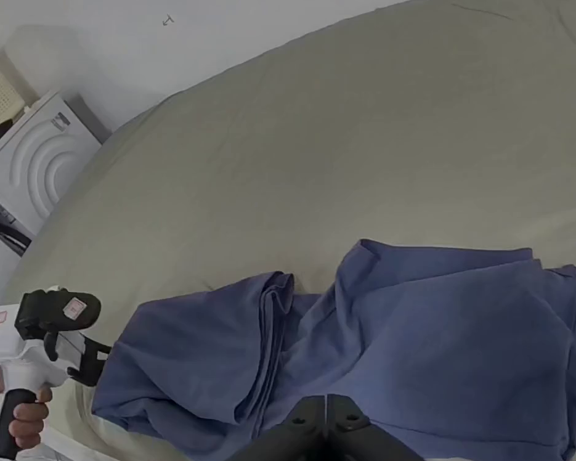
From the viewpoint of this photo, the surface at (222, 127) is 70.8 cm away.
The distance from the camera to the surface at (435, 52) is 52.2 cm.
The camera's distance to the surface at (81, 405) comes out to 38.4 cm.
Measured from the camera, the surface at (180, 114) is 97.8 cm away.
Of the surface at (36, 140) and the surface at (562, 159), nearest the camera position is the surface at (562, 159).
